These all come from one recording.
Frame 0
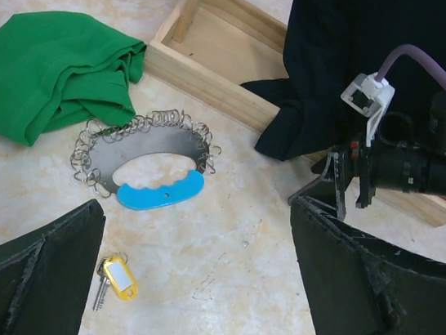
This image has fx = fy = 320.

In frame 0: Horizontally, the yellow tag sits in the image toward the left.
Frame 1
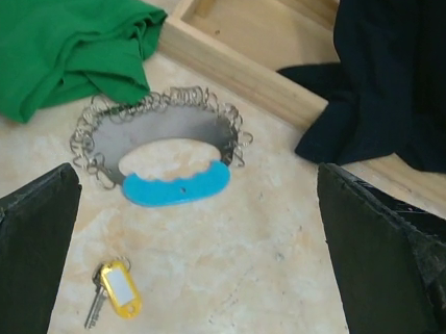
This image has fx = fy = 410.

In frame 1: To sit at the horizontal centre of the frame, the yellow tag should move right.
